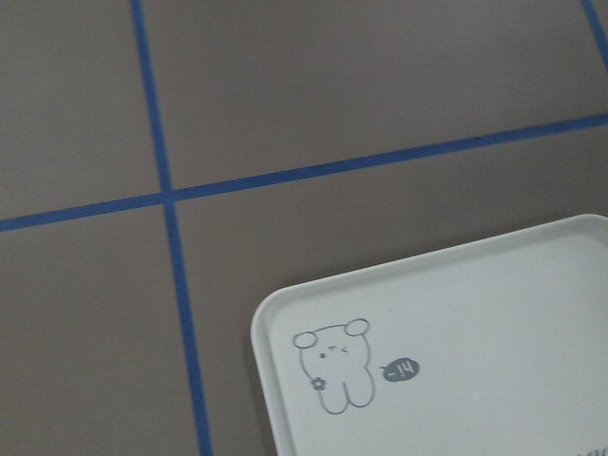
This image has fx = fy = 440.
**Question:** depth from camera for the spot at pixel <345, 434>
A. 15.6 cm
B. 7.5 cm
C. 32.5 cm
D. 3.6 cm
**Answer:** C

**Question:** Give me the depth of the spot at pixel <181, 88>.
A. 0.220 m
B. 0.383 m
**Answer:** B

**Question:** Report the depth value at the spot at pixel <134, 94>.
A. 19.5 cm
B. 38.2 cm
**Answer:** B

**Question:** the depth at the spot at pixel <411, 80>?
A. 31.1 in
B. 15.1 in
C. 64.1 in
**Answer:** B

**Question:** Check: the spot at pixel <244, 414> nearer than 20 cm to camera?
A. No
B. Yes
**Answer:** A

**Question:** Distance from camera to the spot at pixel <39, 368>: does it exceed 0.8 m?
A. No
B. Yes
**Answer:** A

